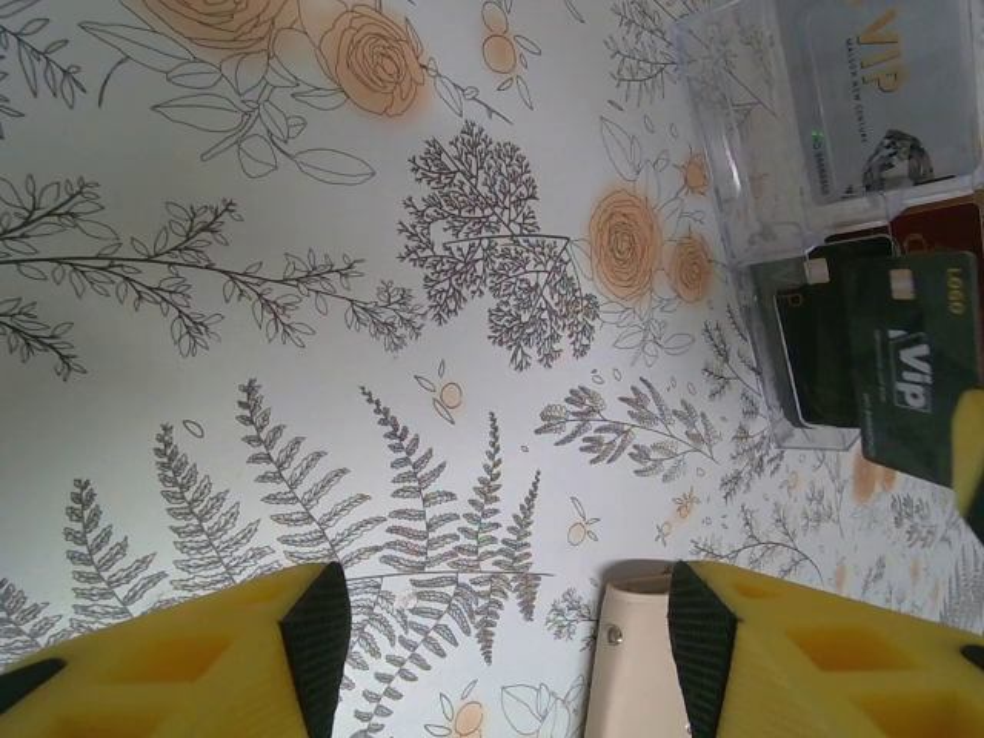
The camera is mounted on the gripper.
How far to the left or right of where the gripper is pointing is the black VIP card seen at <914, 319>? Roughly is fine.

The TCP must translate sideways to align with the black VIP card seen at <914, 319>, by 15 centimeters to the right.

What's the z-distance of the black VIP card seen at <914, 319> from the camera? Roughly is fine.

The depth of the black VIP card seen at <914, 319> is 22 centimeters.

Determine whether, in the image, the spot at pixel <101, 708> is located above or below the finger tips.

The spot at pixel <101, 708> appears below the finger tips in the image.

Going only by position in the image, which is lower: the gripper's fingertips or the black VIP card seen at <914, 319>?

In the image, the gripper's fingertips appear lower than the black VIP card seen at <914, 319>.

